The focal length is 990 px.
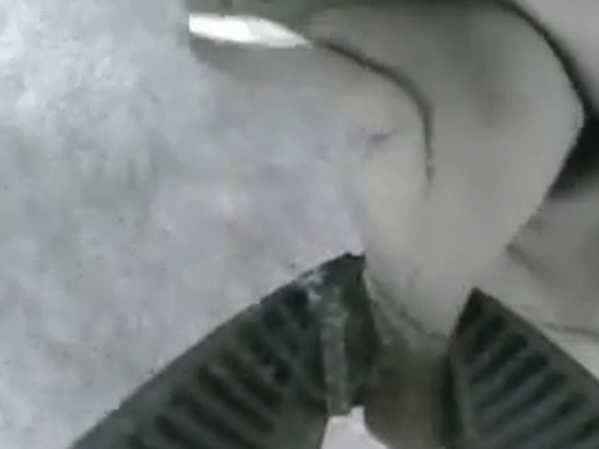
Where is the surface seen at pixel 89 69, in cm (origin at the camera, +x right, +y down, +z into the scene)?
(-4.2, -3.1, 20.7)

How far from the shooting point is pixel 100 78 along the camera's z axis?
207 mm

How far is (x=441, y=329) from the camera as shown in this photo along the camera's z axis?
122 millimetres

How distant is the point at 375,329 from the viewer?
0.126 m

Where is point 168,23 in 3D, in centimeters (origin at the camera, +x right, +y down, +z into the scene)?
(-2.6, -4.0, 20.0)

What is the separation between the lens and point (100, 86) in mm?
208

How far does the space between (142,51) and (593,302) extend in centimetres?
10.1

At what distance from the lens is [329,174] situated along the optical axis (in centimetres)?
20.9

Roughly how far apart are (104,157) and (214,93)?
0.027m

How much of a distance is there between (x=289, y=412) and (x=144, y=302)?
0.411 feet

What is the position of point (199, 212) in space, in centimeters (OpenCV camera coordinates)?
(-2.1, -0.3, 21.7)

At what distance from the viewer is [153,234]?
22.1 cm

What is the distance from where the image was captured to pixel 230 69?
20.0 cm

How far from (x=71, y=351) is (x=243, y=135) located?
0.066 meters

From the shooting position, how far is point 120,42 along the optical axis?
203 millimetres

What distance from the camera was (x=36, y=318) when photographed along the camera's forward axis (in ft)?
0.764

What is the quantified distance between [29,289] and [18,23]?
59 millimetres

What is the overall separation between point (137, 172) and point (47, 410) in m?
0.064
